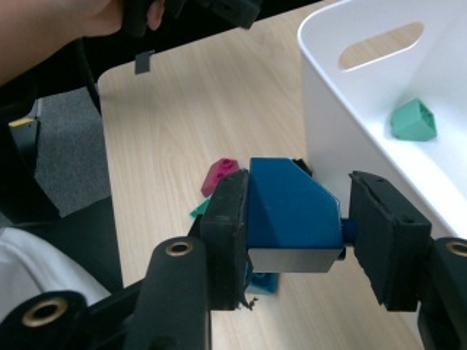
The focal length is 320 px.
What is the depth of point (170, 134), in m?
0.371
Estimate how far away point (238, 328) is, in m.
0.247
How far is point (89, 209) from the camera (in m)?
0.422
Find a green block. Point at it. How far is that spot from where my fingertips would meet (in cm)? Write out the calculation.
Where the fingertips would meet: at (297, 193), depth ≈ 11.2 cm
Green block: at (413, 126), depth ≈ 31.0 cm
Forward = object depth − fingertip depth = 31.0 − 11.2 = 19.8 cm
Right of the fingertips ≈ 13.0 cm
Down from the fingertips ≈ -5.4 cm
Distance = √(forward² + right² + down²) = √(19.8² + 13.0² + (-5.4)²) = 24.3 cm
